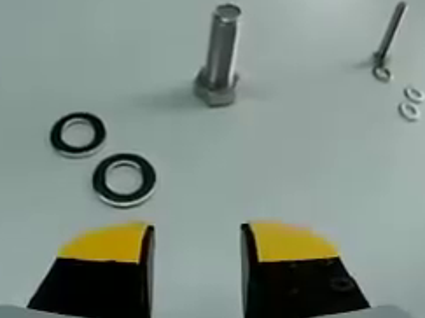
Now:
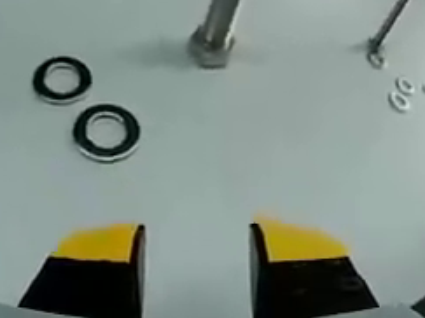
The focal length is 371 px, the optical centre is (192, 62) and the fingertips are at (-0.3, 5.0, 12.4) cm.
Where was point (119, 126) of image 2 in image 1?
[136, 173]
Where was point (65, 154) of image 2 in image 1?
[86, 204]
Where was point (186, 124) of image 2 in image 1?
[200, 164]
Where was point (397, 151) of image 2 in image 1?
[412, 160]
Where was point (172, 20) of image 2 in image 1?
[175, 64]
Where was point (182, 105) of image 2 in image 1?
[195, 146]
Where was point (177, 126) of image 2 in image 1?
[192, 167]
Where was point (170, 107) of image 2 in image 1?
[183, 150]
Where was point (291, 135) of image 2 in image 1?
[303, 161]
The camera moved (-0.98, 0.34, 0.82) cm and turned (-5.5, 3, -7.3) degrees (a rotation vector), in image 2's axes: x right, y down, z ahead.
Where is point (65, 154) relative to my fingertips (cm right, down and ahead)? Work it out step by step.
In image 1: (86, 204)
Lens distortion: too large to triangulate
Depth ≈ 18.1 cm
Right of the camera ≈ -6.6 cm
Down from the camera ≈ 4.8 cm
From the fingertips = (right, down, depth) − fingertips = (-6.6, 4.8, 18.1) − (-0.3, 5.0, 12.4) = (-6.3, -0.2, 5.7) cm
If I closed now, would that point be between the fingertips? no
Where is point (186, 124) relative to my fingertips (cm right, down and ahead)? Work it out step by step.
In image 1: (200, 164)
Lens distortion: small
Without the rotation = (200, 164) rotated by (5.5, -3, 7.3) degrees = (170, 126)
Disparity in x = 170 − 186 = -16 px
Pixels from centre = 170 − 192 = -22 px
Depth = (focal length × move right − pixels from centre × move ahead) ÷ disparity = (371 × (-0.98) − (-22) × 0.82) ÷ (-16) = (-363.58 − (-18.04)) ÷ (-16) = -345.54 ÷ (-16) = 21.6 cm
Right of the camera = (x − centre x) × depth ÷ focal length = (186 − 192) × 21.6 ÷ 371 = -0.3 cm
Down from the camera = (y − centre y) × depth ÷ focal length = (124 − 62) × 21.6 ÷ 371 = 3.6 cm
From the fingertips = (right, down, depth) − fingertips = (-0.3, 3.6, 21.6) − (-0.3, 5.0, 12.4) = (0.0, -1.4, 9.2) cm
If I closed now, would that point be between the fingertips? no
